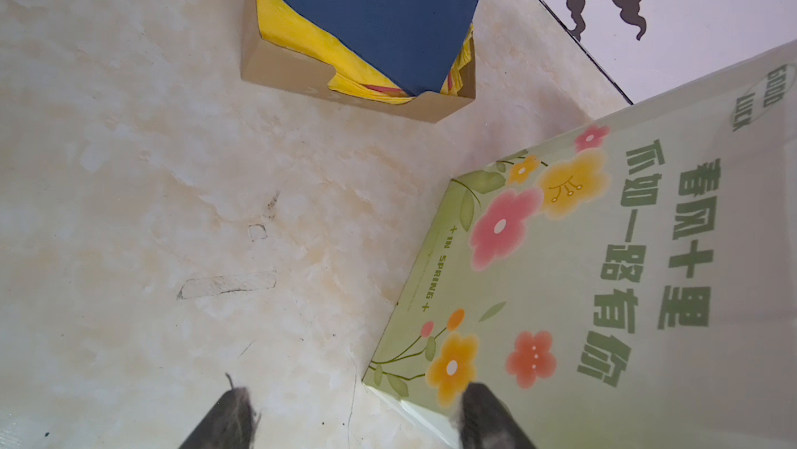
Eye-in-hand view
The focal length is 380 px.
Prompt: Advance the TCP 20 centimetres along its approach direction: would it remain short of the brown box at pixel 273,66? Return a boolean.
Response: True

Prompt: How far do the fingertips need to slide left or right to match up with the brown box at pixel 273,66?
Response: Roughly 5.7 centimetres left for the brown box at pixel 273,66.

